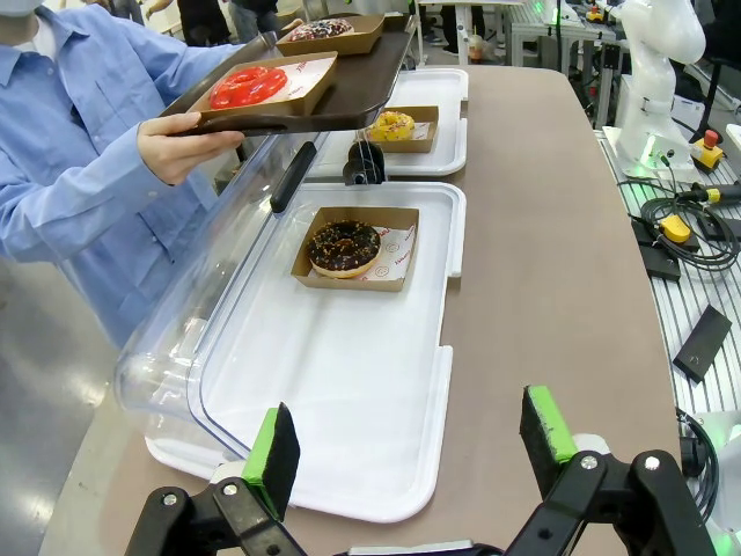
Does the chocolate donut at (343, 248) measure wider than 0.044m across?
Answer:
yes
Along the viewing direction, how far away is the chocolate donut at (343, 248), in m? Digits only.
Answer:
0.524
